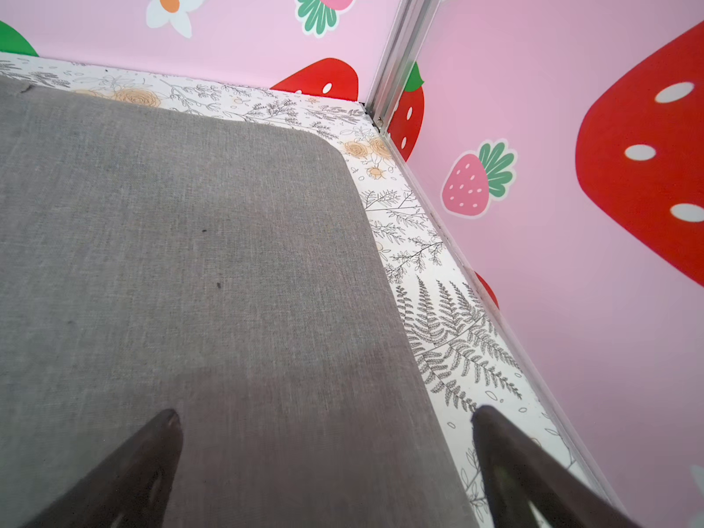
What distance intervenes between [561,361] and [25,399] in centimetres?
36.0

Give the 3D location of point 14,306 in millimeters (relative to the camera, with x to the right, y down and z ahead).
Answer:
(-142, 17, 111)

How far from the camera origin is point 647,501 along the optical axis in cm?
23.4

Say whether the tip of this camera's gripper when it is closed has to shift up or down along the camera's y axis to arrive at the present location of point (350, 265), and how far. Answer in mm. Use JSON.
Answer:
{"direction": "up", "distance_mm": 49}

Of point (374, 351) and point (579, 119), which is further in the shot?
point (579, 119)

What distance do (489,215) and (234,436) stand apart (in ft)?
1.067

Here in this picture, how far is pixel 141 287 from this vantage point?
0.136m

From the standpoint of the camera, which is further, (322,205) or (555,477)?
(322,205)

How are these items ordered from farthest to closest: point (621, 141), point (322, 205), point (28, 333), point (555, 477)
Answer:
point (621, 141)
point (322, 205)
point (28, 333)
point (555, 477)

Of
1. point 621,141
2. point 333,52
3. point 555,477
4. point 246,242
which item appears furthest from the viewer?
point 333,52

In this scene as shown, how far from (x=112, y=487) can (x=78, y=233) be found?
130 millimetres

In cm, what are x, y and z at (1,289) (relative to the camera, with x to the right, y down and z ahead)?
(-15.0, 1.0, 11.3)

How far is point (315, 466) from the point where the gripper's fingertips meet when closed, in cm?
4.1

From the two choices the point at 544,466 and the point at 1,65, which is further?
the point at 1,65

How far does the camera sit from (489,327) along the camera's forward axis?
245mm

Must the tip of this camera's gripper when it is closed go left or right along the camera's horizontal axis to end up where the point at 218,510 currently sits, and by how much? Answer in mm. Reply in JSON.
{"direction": "left", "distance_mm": 41}

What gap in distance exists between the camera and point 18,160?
0.151m

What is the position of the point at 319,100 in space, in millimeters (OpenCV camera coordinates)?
(-48, -218, 420)

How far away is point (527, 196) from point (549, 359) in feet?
0.482

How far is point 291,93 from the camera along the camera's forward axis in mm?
405

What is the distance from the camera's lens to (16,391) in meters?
0.098

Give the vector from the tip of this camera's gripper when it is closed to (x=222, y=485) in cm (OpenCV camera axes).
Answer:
(-4.1, 2.8, 1.3)

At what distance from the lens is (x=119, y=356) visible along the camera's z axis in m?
0.117

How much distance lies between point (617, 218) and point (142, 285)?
1.086 feet

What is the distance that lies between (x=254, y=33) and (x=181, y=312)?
34.8 cm

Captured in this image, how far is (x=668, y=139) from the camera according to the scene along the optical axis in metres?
0.222

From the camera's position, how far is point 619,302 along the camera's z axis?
0.251 meters
